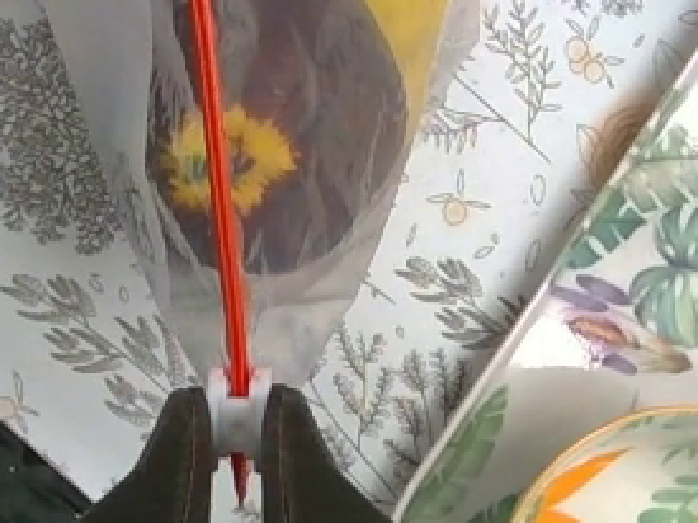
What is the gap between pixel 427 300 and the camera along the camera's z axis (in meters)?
0.38

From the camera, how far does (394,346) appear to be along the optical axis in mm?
374

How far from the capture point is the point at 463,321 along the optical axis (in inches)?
14.95

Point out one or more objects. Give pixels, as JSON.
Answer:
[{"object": "zipper", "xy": [206, 46]}]

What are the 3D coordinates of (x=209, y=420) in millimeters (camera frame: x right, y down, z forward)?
(-18, 21, 129)

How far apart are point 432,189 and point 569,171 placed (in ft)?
0.18

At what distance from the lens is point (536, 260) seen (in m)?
0.39

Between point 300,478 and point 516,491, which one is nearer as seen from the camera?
point 300,478

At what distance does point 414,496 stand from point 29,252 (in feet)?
0.54

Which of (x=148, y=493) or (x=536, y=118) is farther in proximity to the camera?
(x=536, y=118)

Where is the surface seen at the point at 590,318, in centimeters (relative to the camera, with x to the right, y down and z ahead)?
(9.0, 2.2, 38.4)

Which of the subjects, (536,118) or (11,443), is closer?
(11,443)

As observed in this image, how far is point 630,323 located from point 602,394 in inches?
1.14

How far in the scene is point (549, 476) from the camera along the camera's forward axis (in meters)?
0.34

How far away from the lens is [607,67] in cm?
38.9

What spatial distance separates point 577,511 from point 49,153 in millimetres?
231

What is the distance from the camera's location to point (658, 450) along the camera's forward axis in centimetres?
36.7

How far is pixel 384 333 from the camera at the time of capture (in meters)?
0.37
